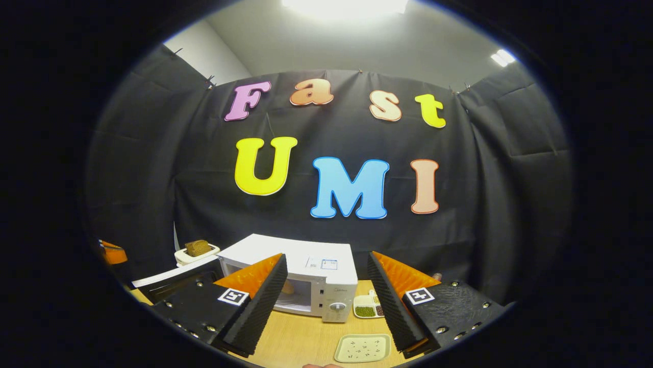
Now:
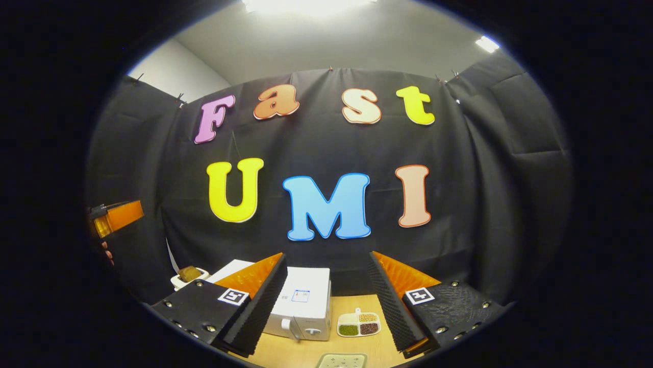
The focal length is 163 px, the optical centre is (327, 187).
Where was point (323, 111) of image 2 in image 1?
[352, 105]
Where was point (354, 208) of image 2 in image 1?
[374, 190]
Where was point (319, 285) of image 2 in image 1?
[343, 255]
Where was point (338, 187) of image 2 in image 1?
[363, 170]
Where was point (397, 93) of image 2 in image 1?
[415, 98]
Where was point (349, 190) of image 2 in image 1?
[371, 174]
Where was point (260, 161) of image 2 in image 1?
[294, 140]
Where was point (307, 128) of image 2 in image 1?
[338, 117]
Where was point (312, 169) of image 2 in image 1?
[340, 153]
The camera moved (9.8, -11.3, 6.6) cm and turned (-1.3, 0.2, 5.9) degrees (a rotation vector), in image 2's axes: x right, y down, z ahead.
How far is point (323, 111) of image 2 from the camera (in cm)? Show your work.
Match in image 1: (352, 105)
Lens distortion: too large to triangulate
Depth ≈ 65.1 cm
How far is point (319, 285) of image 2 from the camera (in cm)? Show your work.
Match in image 1: (343, 255)
Lens distortion: too large to triangulate
Depth ≈ 42.4 cm
